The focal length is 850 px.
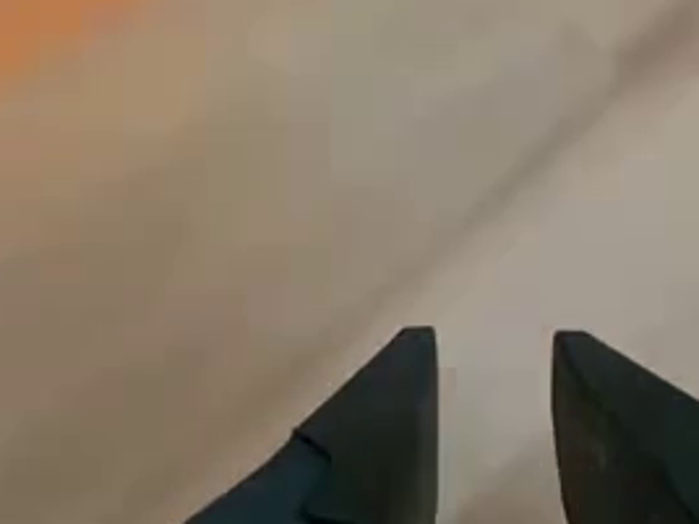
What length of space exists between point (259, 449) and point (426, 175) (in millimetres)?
84

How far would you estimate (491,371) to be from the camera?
0.225 metres

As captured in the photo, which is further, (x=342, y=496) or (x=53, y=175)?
(x=53, y=175)

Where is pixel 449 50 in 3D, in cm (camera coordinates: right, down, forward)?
(2.9, -6.1, 23.8)

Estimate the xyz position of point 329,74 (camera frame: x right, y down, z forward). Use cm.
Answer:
(-0.5, -5.2, 23.4)

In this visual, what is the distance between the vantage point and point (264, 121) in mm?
230

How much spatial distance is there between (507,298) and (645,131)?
0.066 meters

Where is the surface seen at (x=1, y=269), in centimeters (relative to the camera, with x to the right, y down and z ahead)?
(-8.6, 0.2, 21.9)

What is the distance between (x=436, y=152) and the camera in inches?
9.18

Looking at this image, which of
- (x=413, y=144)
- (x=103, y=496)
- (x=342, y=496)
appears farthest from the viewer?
(x=413, y=144)

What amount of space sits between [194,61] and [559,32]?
0.105 meters

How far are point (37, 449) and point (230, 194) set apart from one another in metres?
0.078

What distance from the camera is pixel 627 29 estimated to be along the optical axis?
0.801 ft

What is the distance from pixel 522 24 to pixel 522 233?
0.062m

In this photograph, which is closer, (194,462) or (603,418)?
(603,418)

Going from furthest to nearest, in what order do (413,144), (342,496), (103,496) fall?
(413,144) > (103,496) > (342,496)

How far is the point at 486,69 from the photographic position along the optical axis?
0.238m

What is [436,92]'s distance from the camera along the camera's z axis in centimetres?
23.6

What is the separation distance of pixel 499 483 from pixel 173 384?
8.7 centimetres

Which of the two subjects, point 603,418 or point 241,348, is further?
point 241,348

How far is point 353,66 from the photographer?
23.5 centimetres

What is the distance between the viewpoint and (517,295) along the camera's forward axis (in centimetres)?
22.9

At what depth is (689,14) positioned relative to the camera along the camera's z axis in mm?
247
